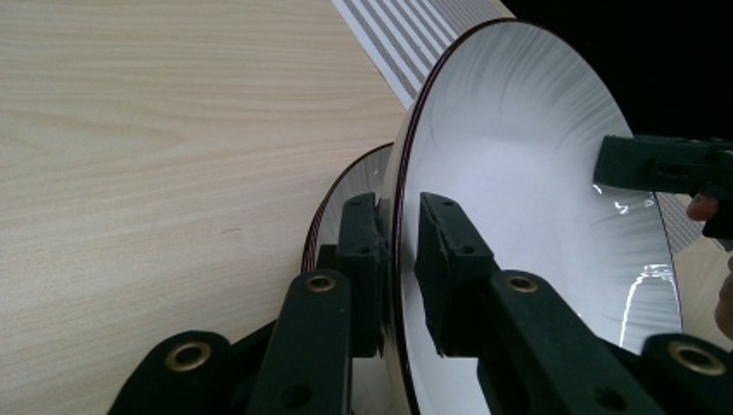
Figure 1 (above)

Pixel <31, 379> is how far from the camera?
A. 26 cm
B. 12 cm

B.

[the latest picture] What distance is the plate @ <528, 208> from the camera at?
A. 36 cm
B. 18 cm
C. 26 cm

B.

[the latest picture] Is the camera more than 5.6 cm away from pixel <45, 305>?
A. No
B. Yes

B.

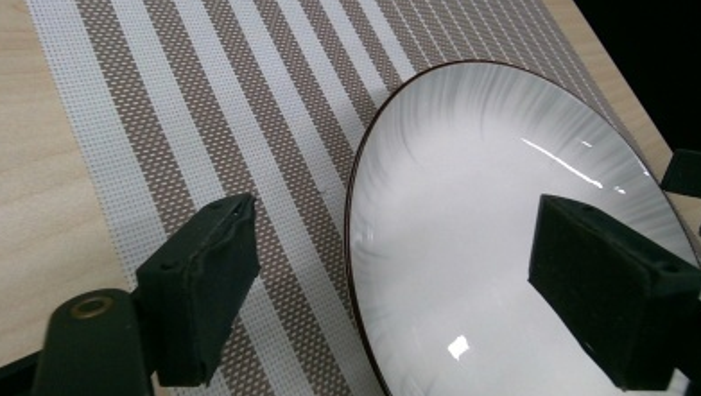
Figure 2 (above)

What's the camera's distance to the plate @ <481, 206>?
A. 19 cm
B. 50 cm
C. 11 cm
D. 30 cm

A.

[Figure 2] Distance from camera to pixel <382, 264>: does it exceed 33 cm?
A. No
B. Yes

A.

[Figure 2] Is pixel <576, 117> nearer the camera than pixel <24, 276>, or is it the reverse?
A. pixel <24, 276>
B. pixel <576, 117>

A.

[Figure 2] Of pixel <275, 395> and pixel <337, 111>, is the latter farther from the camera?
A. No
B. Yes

B.

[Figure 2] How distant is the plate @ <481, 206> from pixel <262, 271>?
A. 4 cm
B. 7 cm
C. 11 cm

C.

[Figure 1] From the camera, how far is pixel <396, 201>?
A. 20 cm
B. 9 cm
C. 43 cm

B.

